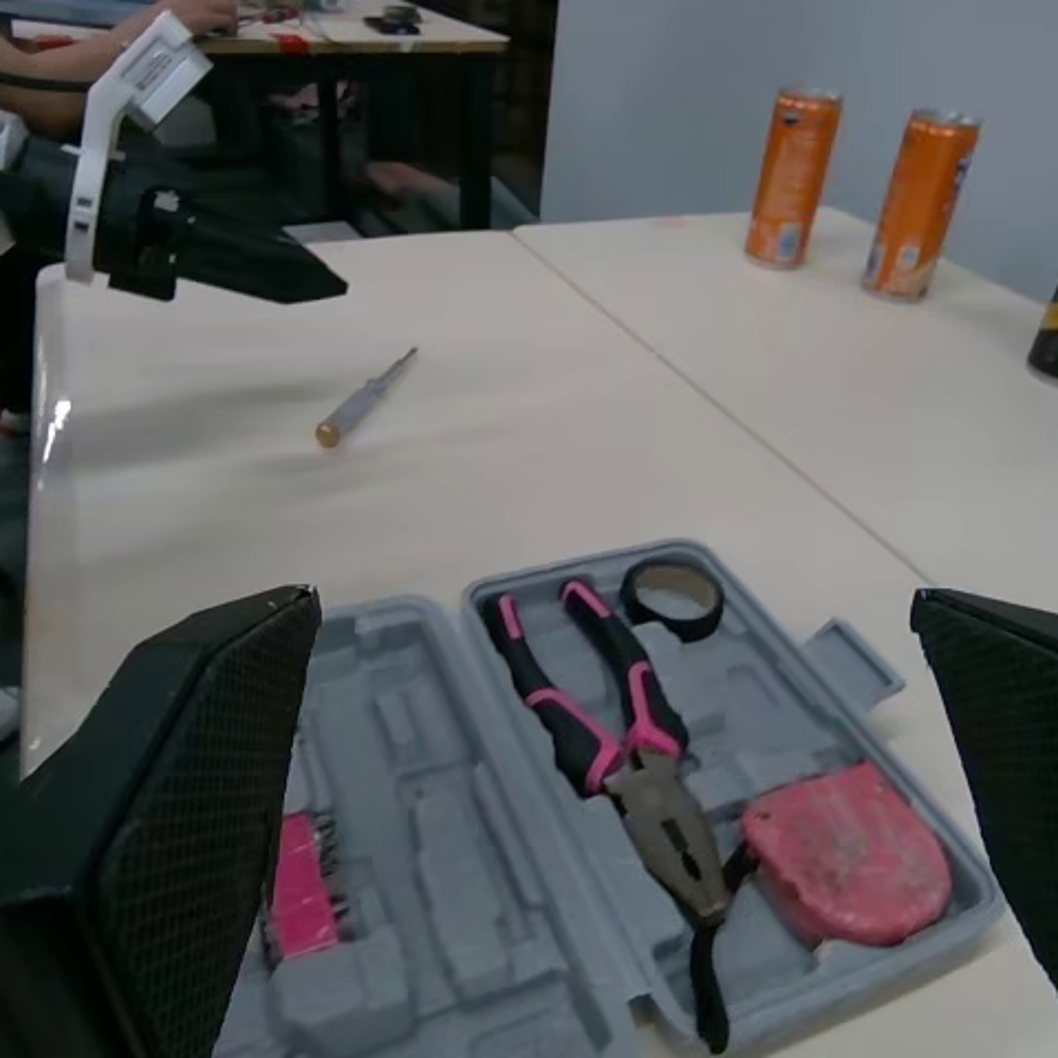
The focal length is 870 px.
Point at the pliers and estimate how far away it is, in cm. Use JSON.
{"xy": [633, 770], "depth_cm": 29.3}
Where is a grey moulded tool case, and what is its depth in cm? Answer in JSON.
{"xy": [508, 931], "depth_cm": 25.0}
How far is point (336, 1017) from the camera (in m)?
0.222
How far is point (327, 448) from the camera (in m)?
0.474
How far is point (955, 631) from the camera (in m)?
0.095
